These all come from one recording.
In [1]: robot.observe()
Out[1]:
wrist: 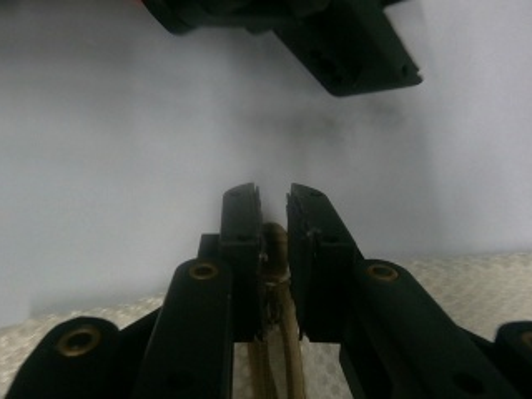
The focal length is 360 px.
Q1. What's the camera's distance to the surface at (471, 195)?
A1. 0.135 m

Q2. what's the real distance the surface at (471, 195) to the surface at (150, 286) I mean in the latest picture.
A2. 0.116 m

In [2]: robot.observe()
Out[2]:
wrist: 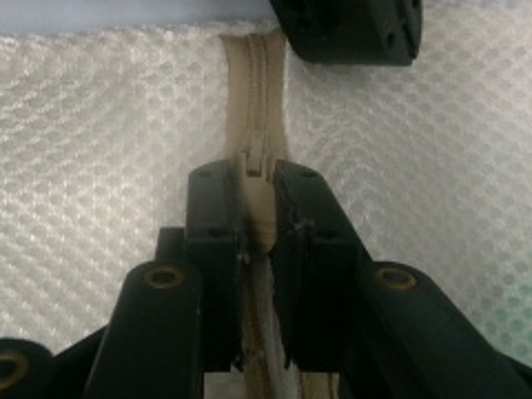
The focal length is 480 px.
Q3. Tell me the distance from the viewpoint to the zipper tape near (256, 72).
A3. 0.098 m

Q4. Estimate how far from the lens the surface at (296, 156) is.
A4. 0.099 m

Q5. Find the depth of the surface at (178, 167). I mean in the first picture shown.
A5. 0.126 m

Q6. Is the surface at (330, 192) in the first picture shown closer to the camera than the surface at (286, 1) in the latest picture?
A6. no

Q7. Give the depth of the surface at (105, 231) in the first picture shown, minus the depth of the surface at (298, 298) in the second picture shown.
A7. 0.042 m

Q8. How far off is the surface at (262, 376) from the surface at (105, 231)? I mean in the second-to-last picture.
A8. 0.068 m

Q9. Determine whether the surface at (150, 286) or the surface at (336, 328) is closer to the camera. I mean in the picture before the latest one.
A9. the surface at (336, 328)

